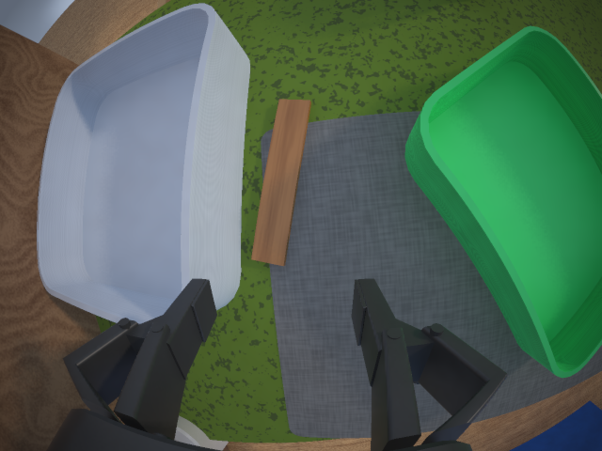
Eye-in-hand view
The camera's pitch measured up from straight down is 12 degrees.
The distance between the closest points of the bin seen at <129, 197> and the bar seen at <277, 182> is 1.2 cm.
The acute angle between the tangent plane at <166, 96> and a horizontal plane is 0 degrees.
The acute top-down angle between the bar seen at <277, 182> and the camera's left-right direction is 81 degrees.
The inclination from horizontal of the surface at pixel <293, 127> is 0 degrees.
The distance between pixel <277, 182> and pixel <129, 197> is 17.4 cm.
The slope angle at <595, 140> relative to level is 90 degrees.
